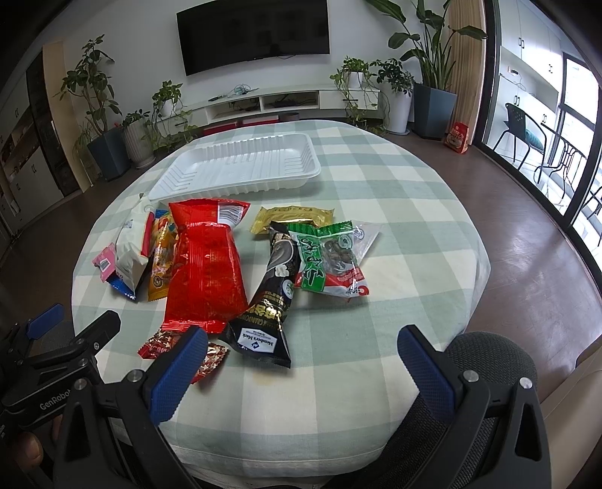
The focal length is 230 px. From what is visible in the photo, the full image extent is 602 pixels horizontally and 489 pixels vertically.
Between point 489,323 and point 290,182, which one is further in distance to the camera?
point 489,323

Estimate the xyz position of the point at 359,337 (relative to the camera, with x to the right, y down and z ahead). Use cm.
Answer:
(4.5, 6.1, 17.2)

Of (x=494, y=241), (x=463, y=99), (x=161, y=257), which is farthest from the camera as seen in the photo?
(x=463, y=99)

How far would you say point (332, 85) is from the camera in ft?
5.173

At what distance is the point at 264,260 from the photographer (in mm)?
234

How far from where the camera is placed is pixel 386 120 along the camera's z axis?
1.714m

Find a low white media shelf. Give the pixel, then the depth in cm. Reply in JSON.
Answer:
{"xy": [278, 100], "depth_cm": 171.7}

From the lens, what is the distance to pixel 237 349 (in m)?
0.144

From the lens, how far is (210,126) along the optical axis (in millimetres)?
1737

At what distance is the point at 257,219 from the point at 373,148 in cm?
31.0

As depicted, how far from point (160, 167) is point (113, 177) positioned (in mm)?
2149

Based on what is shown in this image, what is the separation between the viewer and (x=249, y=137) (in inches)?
19.44

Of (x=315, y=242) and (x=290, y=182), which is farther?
(x=290, y=182)

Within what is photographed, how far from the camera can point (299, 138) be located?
0.406 m

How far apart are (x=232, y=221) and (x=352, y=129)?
0.457m

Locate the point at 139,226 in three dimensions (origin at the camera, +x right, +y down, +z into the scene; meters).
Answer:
(-0.199, -0.042, 0.228)

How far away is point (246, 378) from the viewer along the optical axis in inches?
6.08

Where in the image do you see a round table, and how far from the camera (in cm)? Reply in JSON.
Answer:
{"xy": [414, 210], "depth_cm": 27.6}

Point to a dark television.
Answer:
(254, 32)

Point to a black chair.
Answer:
(520, 129)

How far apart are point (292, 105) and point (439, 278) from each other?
2058mm
